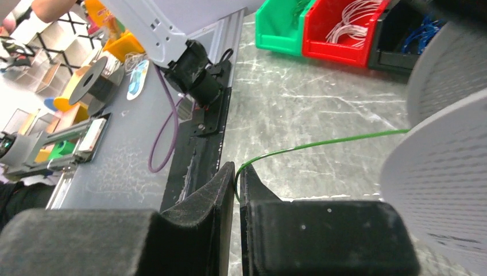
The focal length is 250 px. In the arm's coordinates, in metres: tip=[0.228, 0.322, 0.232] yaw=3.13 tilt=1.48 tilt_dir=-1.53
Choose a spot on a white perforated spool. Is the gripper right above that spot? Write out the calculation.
White perforated spool: at (433, 175)
Where the gripper would land: (325, 240)
Gap right in the picture ≈ 0.092 m
Gap up in the picture ≈ -0.024 m (as if seen from straight overhead; perspective puts the point's pixel above the landing spot)
Picture right, in the arm's axes = (cos(yaw), sin(yaw)) = (cos(3.13), sin(3.13)) = (-1.000, 0.012)
Picture up, in the arm's axes = (-sin(yaw), cos(yaw)) = (-0.012, -1.000)
Move = gap right × picture right + gap up × picture up = 0.092 × (-1.000, 0.012) + (-0.024) × (-0.012, -1.000) = (-0.092, 0.025) m
Target = tip + move = (0.228, 0.322) + (-0.092, 0.025) = (0.136, 0.347) m
Distance to move = √((-0.092)² + 0.025²) = 0.095 m
Lined up (within 0.02 m)? 0.095 ≥ 0.02, so no
